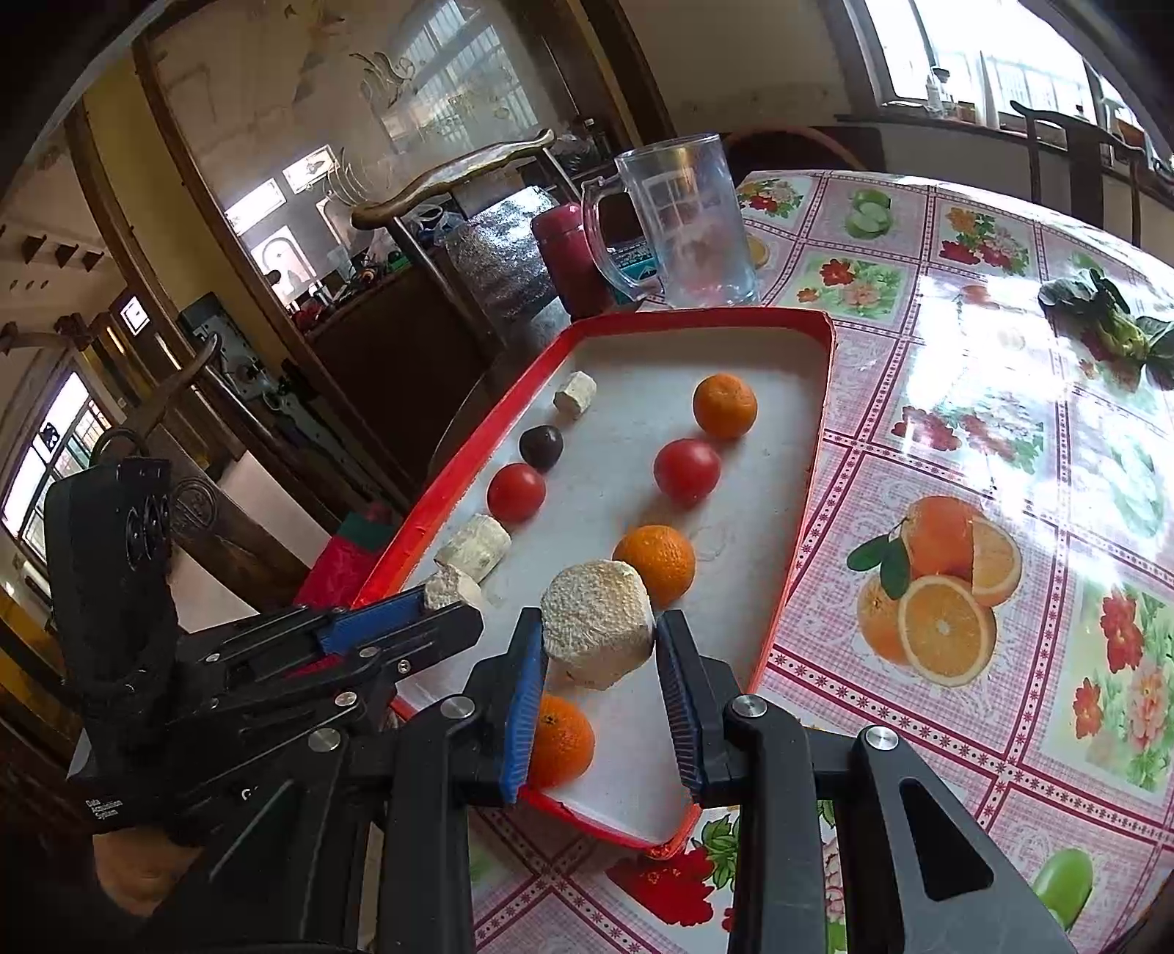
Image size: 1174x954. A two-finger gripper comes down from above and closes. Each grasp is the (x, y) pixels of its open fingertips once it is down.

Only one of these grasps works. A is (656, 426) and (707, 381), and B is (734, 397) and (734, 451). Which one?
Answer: B

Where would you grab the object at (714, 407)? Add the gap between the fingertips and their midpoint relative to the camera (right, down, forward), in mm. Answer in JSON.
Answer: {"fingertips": [[684, 415], [774, 434]], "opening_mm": 56, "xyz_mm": [70, -44, 238]}

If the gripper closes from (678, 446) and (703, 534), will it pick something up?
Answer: Yes

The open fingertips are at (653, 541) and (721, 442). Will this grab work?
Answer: No

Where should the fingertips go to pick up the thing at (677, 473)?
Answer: [[638, 494], [743, 472]]

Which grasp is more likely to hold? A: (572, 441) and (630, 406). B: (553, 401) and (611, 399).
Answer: B

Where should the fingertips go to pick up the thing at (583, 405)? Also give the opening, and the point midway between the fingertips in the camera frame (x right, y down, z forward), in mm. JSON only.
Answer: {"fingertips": [[551, 418], [604, 385]], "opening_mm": 44, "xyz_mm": [-14, -71, 306]}

